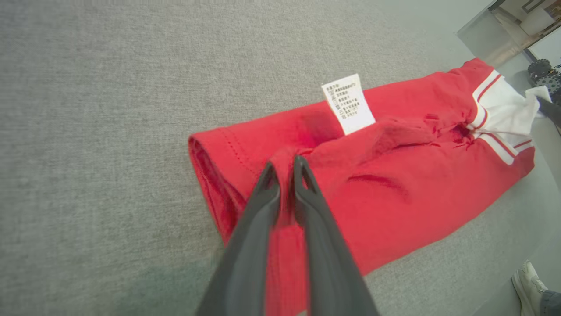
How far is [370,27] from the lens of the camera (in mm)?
275

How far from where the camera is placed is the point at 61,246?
0.291ft

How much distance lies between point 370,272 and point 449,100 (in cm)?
20.8

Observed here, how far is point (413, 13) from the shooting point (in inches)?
14.72

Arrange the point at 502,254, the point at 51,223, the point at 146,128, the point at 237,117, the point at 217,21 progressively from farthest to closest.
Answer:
1. the point at 502,254
2. the point at 217,21
3. the point at 237,117
4. the point at 146,128
5. the point at 51,223

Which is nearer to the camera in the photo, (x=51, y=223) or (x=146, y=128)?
(x=51, y=223)

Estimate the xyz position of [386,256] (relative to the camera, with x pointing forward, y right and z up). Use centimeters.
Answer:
(15.4, 7.8, -7.6)

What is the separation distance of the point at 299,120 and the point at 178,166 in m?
0.087

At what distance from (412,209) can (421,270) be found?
0.047m

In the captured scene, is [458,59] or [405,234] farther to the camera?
[458,59]

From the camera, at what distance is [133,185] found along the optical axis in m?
0.108

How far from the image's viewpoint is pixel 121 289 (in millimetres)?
93

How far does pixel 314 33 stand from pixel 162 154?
18.9 centimetres

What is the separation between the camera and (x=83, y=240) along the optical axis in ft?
0.304

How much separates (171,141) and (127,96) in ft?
0.122

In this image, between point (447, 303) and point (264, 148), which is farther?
point (447, 303)

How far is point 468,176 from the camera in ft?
0.710

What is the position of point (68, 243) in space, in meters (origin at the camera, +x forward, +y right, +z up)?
(0.090, -0.094, -0.041)

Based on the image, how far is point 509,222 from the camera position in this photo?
243 mm

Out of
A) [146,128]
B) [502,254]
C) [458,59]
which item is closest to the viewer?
[146,128]

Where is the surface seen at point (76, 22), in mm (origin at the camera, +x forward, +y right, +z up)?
(128, -130, 83)

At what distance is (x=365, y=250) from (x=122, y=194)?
15.2cm

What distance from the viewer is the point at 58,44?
0.388 ft
